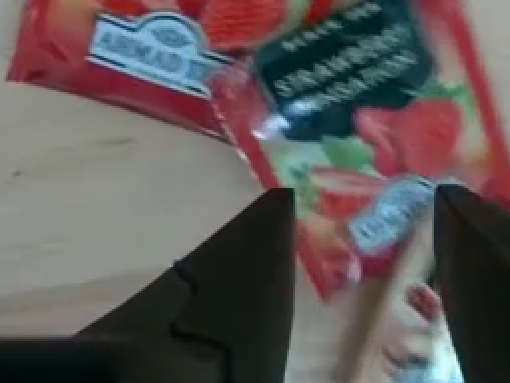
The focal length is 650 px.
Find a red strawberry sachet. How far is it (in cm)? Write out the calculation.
Location: (357, 110)
Endpoints: (265, 186), (486, 84)
Apparent size = √((486 − 265)² + (186 − 84)²) = 243 px
Real size ≈ 6.5 cm
Depth = focal length × real size / apparent size = 650 × 6.5 / 243 = 17.4 cm
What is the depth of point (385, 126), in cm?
17.3
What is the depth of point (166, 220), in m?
0.174
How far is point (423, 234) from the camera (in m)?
0.187
